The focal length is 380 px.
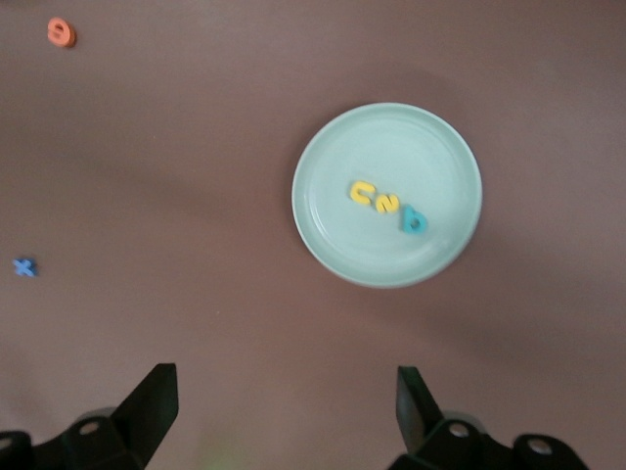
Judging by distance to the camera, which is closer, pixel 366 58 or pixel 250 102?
pixel 366 58

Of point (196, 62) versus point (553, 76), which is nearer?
point (553, 76)

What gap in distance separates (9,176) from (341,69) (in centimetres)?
43.8

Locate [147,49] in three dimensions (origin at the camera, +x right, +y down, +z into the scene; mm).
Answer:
(-184, -204, 410)

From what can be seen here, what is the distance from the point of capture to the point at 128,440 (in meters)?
0.112

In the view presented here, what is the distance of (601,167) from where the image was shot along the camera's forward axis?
391 mm

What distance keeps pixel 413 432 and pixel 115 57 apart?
0.469 meters

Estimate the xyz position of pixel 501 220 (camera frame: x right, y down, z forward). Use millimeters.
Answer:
(207, -18, 420)

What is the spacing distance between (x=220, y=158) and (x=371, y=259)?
0.211 meters

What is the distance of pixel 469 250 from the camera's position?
1.423 ft

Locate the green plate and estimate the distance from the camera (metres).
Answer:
(342, 240), 0.444 metres

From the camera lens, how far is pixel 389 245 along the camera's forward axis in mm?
440

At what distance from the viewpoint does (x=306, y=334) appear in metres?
0.493

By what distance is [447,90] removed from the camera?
1.269 ft

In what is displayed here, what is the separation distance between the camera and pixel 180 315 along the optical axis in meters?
0.509

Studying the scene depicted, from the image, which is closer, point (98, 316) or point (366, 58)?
point (366, 58)

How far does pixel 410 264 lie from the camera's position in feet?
1.429

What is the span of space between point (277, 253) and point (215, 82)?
8.08 inches
